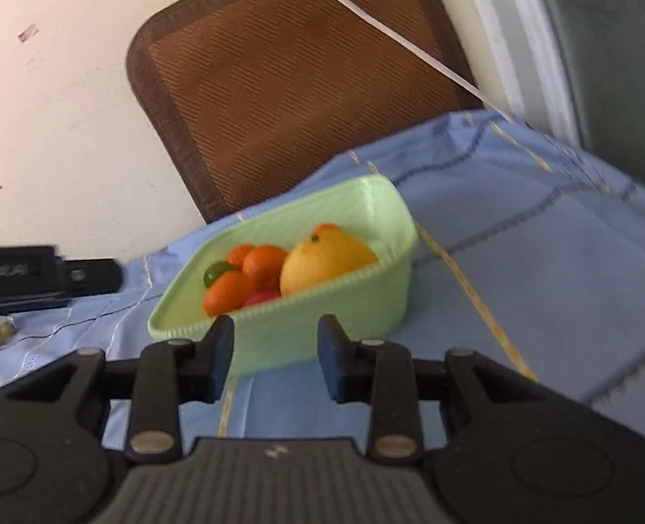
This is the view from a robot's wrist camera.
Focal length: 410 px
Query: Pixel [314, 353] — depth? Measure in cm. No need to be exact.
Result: Around 24 cm
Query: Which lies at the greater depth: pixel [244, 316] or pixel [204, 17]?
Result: Pixel [204, 17]
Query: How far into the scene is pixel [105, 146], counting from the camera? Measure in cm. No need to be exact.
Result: Around 46 cm
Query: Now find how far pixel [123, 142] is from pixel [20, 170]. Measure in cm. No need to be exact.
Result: Around 18 cm
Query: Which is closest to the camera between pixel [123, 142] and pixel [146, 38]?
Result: Pixel [146, 38]
